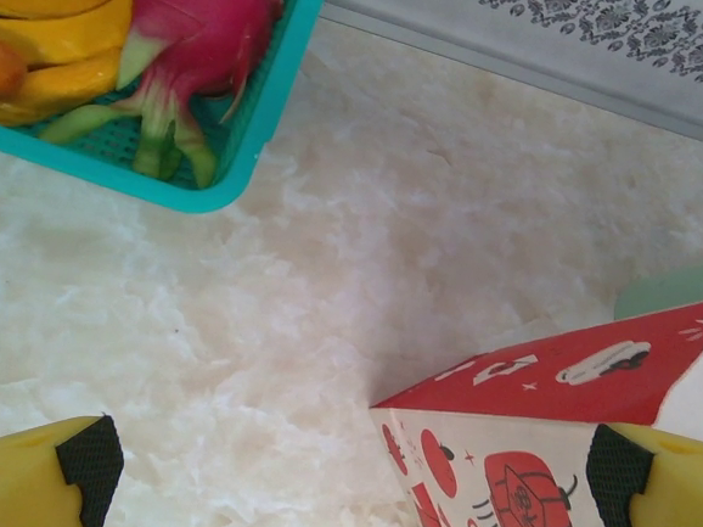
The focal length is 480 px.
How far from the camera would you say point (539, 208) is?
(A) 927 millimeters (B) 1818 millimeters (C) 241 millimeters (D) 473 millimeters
D
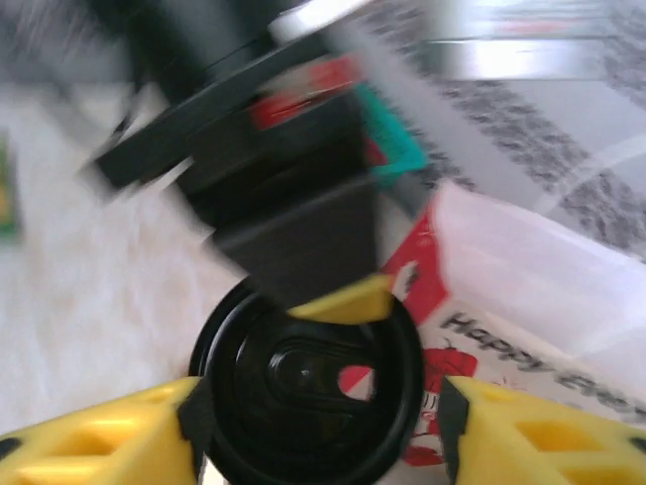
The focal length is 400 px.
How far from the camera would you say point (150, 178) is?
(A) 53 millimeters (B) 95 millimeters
B
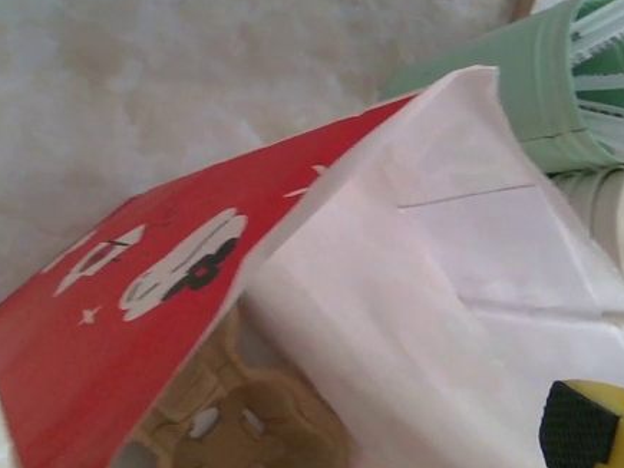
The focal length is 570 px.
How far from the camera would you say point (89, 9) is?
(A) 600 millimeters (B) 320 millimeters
B
